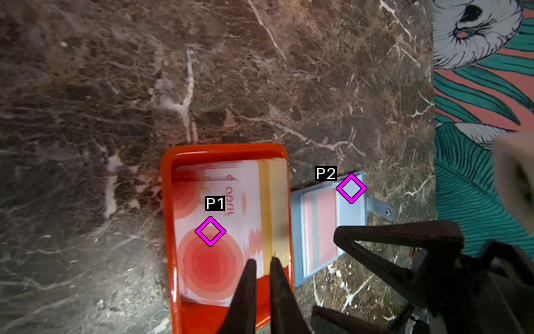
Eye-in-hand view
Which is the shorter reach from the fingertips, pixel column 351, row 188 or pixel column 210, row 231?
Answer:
pixel column 210, row 231
